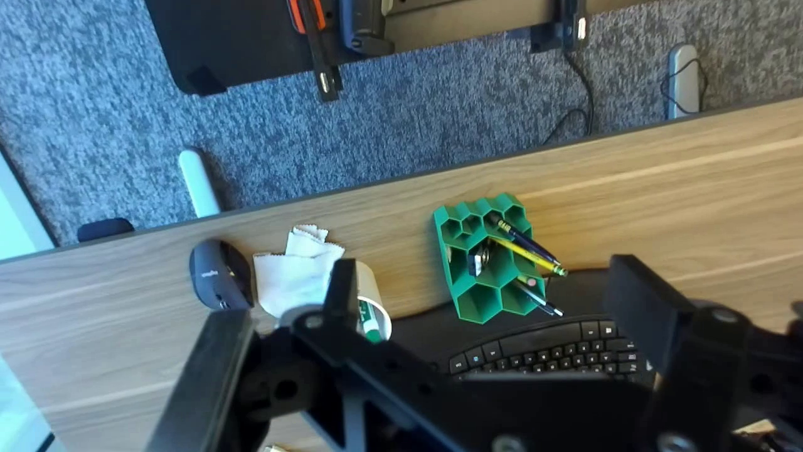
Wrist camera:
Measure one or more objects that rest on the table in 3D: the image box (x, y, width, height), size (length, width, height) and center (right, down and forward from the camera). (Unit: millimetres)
- green honeycomb pen holder: [433, 193, 113, 131]; [136, 110, 86]; [105, 36, 560] mm

